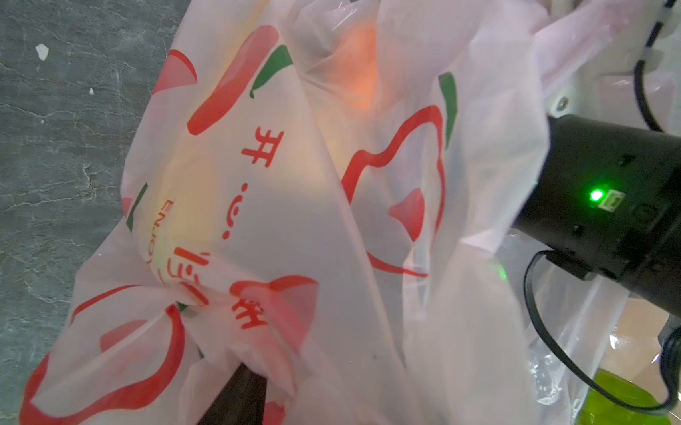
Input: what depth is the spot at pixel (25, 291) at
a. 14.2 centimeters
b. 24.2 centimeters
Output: a. 14.2 centimeters
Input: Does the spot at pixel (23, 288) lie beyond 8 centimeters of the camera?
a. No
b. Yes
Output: b. Yes
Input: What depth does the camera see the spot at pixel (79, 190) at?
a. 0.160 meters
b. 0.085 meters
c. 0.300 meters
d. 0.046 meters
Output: a. 0.160 meters
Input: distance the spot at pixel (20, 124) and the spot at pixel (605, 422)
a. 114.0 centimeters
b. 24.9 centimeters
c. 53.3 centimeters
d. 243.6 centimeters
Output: c. 53.3 centimeters
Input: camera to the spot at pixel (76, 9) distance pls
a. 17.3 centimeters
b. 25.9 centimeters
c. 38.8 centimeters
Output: a. 17.3 centimeters
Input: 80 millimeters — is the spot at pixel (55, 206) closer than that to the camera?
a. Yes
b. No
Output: b. No
